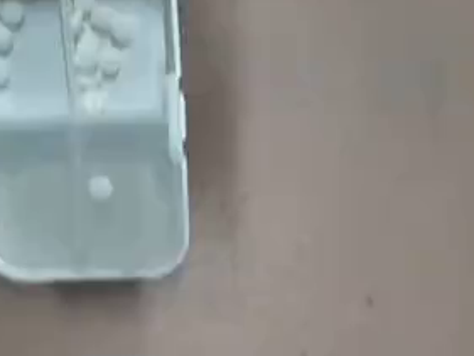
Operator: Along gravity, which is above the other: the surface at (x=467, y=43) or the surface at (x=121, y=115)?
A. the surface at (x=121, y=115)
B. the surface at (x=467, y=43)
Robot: A.
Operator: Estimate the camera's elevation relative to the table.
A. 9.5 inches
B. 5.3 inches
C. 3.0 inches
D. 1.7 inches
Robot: A.
